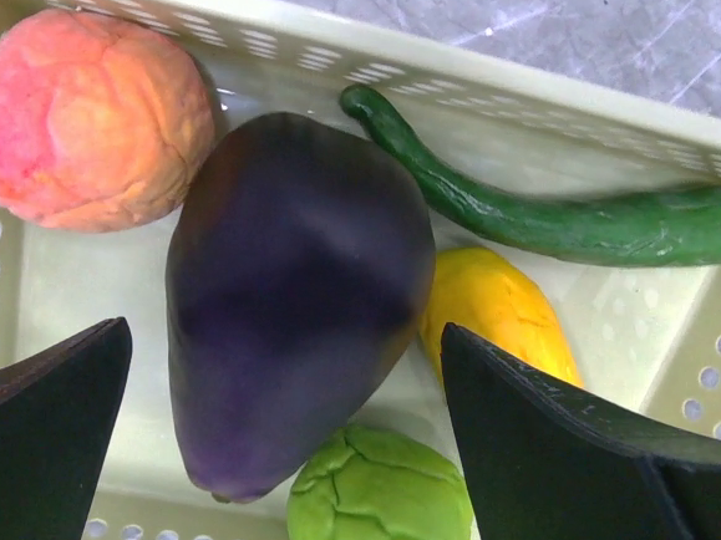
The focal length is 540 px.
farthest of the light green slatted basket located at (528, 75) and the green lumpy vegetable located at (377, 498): the green lumpy vegetable
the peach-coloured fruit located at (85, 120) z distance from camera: 12.0 centimeters
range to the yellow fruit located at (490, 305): 18.1 centimeters
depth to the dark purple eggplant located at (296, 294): 13.0 centimeters
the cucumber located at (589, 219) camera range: 18.7 centimeters
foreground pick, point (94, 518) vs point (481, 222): point (481, 222)
